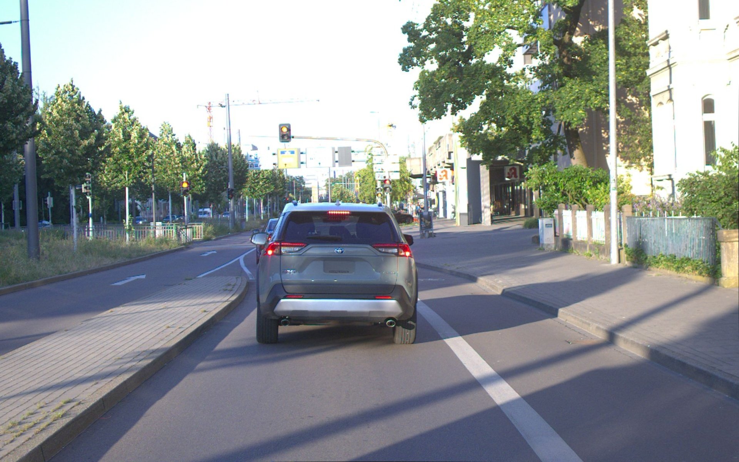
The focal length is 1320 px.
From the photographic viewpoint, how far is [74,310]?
22.2 m

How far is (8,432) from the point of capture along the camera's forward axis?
870cm

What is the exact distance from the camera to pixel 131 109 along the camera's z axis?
56.1 m

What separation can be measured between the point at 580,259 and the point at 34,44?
1761 cm

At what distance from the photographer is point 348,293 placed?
14.1 meters

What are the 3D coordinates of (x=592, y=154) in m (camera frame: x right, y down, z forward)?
(7.92, -2.50, 46.32)

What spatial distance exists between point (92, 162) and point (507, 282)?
73.0ft

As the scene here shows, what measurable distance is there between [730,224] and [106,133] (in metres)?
26.4

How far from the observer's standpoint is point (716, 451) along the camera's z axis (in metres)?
8.63

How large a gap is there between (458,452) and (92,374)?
14.6ft

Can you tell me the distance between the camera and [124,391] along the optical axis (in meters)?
10.5

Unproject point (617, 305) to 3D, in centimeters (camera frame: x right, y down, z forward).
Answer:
(380, 120, 2006)

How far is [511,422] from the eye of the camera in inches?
383

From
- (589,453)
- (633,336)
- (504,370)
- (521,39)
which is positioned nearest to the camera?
(589,453)

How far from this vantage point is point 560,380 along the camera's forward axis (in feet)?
41.0

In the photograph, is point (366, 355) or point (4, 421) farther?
point (366, 355)

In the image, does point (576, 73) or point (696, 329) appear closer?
point (696, 329)

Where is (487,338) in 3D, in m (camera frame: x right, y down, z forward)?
(1.52, 1.41, 16.71)

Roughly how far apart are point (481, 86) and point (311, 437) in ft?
114

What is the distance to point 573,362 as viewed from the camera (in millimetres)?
13979

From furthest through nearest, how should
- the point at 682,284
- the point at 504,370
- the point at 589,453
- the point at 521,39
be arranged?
the point at 521,39 → the point at 682,284 → the point at 504,370 → the point at 589,453

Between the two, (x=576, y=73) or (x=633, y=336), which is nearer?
(x=633, y=336)

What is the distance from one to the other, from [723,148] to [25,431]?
31335mm
